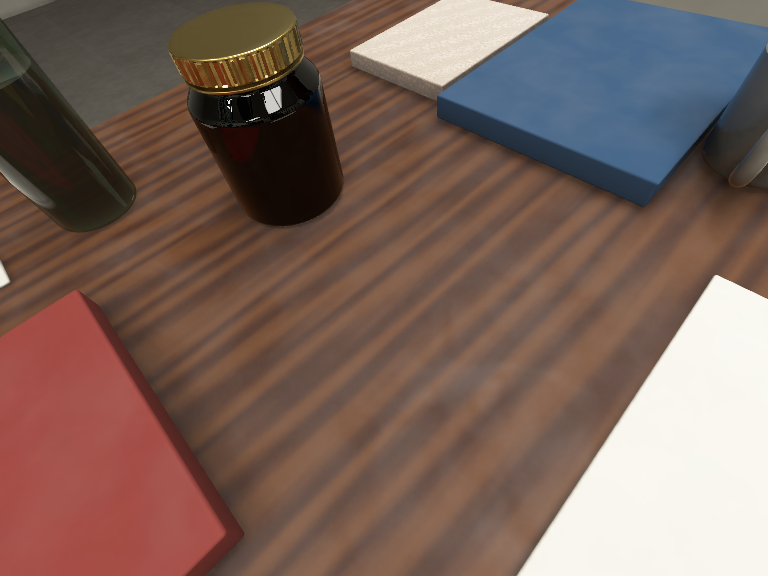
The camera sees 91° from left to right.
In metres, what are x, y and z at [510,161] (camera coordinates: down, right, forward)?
(-0.103, 0.103, 0.308)

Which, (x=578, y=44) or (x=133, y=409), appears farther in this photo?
(x=578, y=44)

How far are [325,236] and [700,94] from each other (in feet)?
1.031

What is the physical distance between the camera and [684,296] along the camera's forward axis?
225mm

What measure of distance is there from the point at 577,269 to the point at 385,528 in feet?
0.612

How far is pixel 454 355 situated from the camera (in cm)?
21.8

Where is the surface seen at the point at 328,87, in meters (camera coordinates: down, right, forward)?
(-0.214, -0.059, 0.404)

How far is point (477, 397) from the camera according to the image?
0.203m

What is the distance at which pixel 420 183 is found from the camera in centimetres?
30.4

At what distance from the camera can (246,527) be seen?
0.179m

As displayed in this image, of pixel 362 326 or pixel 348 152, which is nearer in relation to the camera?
pixel 362 326

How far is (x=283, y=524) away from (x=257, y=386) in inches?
2.85

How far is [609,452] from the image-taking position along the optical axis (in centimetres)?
17.9

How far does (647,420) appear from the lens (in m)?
0.185

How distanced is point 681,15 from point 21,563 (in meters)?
0.626

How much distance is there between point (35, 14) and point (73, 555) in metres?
4.392

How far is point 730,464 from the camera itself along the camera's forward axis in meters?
0.172

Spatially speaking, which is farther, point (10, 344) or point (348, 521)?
point (10, 344)

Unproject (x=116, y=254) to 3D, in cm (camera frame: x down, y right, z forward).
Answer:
(-2.6, -20.5, 29.1)

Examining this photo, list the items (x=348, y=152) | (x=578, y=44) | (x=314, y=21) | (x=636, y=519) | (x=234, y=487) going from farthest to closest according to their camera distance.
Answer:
(x=314, y=21)
(x=578, y=44)
(x=348, y=152)
(x=234, y=487)
(x=636, y=519)

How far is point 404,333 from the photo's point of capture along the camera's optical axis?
0.750 feet

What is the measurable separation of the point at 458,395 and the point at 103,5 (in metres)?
4.122

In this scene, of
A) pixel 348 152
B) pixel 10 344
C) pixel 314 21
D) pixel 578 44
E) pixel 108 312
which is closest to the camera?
pixel 10 344
